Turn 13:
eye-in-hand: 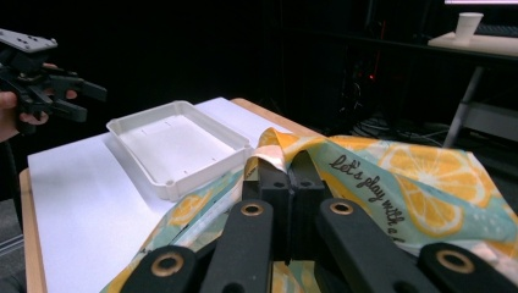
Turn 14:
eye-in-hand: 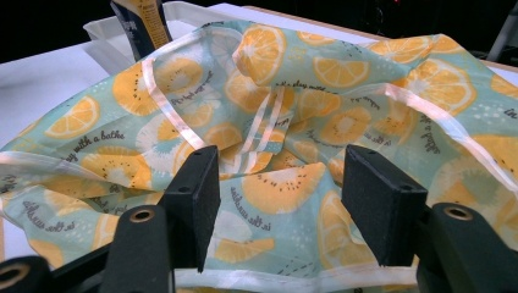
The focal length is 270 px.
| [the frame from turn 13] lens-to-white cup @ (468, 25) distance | 104.0 cm |
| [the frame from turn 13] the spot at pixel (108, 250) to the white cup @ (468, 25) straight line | 138.5 cm |
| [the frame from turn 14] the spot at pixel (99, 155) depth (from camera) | 17.3 cm |
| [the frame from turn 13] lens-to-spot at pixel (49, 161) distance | 55.7 cm |
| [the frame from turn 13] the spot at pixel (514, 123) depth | 133.2 cm |
